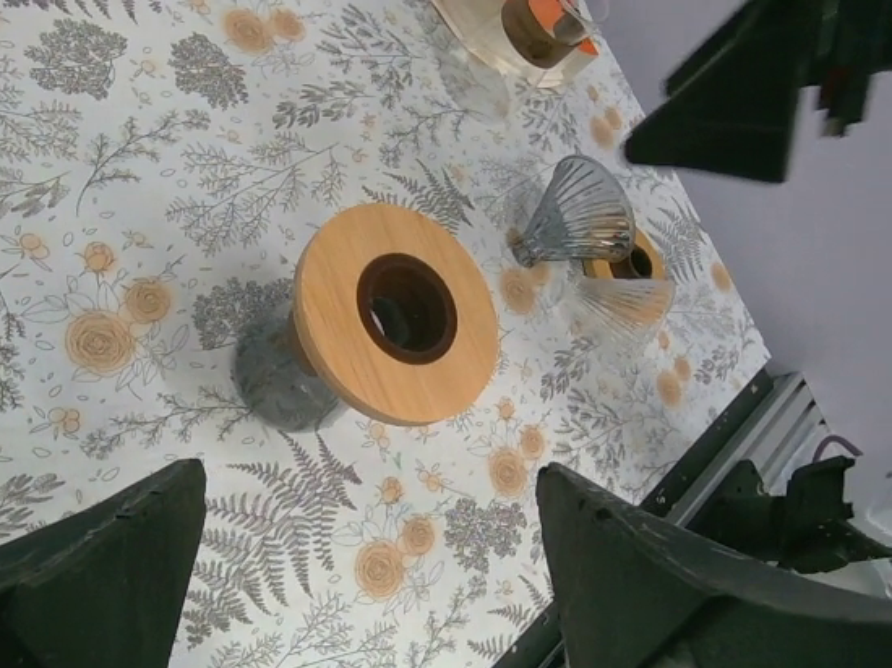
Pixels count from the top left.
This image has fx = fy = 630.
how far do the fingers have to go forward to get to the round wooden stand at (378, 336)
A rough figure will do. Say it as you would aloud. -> Fourteen centimetres.
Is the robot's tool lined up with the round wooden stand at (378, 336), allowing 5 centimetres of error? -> No.
